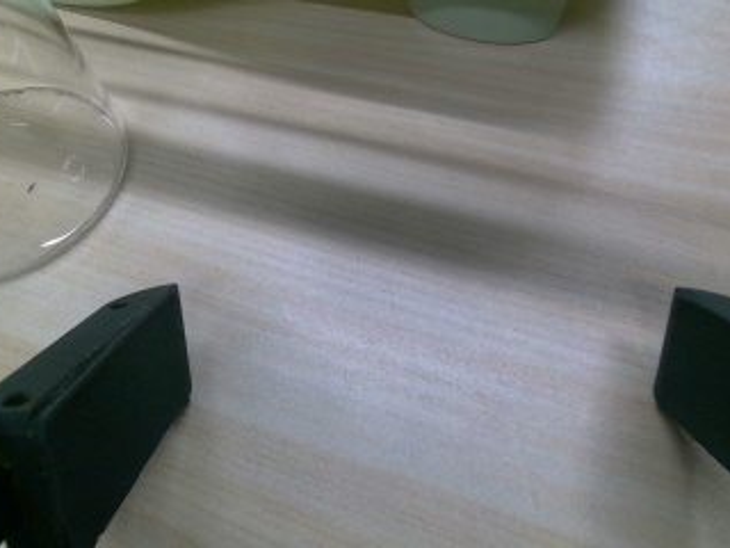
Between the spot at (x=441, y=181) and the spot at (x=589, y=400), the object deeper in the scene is the spot at (x=441, y=181).
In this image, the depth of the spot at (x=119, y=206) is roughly 12.0 cm.
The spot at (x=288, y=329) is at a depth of 10.5 cm.
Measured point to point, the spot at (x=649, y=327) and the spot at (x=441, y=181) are 5.6 cm apart.
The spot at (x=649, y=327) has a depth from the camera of 10.3 cm.
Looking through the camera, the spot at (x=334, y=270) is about 11.1 cm away.
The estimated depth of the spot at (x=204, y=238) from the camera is 11.5 cm.
